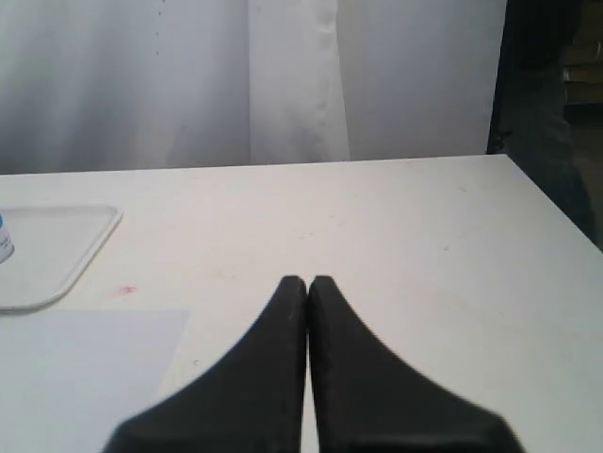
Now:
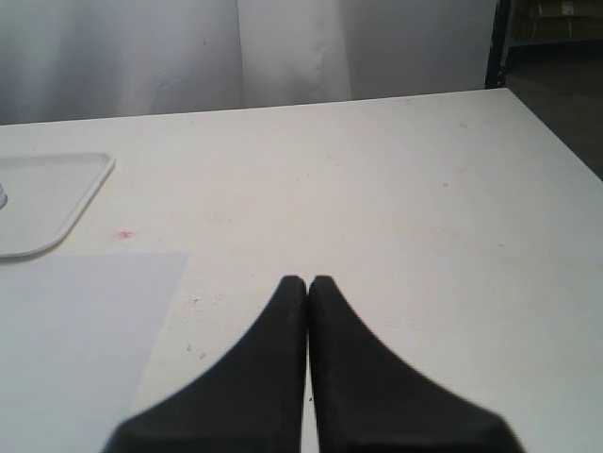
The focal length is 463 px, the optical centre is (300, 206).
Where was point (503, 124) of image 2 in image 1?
[502, 190]
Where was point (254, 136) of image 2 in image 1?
[259, 193]
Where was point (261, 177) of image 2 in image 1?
[264, 235]
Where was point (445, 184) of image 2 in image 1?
[445, 249]
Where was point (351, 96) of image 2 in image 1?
[351, 157]
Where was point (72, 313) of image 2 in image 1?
[69, 371]
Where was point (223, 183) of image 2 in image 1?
[227, 240]
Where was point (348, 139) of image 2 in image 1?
[350, 199]
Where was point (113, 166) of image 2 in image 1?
[120, 219]
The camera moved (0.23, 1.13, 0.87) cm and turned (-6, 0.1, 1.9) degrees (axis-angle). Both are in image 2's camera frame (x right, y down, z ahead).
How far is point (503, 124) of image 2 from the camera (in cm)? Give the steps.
Same point in image 1: (502, 190)
Lens distortion: small
Without the rotation = (502, 190) rotated by (6, -0.1, -1.9) degrees = (502, 134)
Disparity in y = 134 - 124 = 10 px
Pixels from centre = 134 - 206 = -72 px
Depth = (focal length × move down - pixels from centre × move ahead) / disparity = (463 × 1.13 - (-72) × 0.87) / 10 = (523.19 - (-62.64)) / 10 = 585.83 / 10 = 58.6 cm
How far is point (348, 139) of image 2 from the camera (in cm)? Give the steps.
Same point in image 1: (350, 199)
Lens distortion: small
Without the rotation = (350, 199) rotated by (6, -0.1, -1.9) degrees = (348, 149)
Disparity in y = 149 - 139 = 10 px
Pixels from centre = 149 - 206 = -57 px
Depth = (focal length × move down - pixels from centre × move ahead) / disparity = (463 × 1.13 - (-57) × 0.87) / 10 = (523.19 - (-49.59)) / 10 = 572.78 / 10 = 57.3 cm
